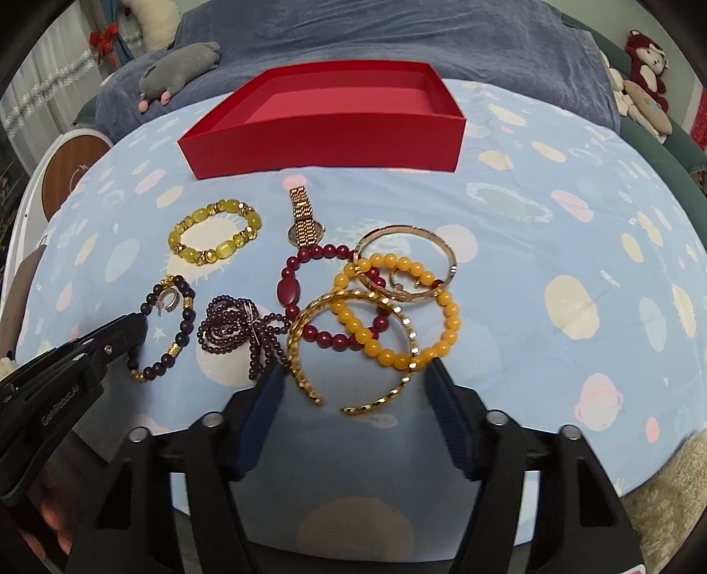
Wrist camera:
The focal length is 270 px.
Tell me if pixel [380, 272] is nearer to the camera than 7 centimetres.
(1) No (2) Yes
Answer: (1)
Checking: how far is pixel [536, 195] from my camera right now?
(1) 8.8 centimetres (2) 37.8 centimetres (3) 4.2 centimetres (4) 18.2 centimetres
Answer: (4)
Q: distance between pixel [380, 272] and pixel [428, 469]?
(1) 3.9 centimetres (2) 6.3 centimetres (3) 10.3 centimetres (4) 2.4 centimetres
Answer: (3)
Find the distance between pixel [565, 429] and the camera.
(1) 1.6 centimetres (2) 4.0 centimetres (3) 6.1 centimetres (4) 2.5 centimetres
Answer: (3)
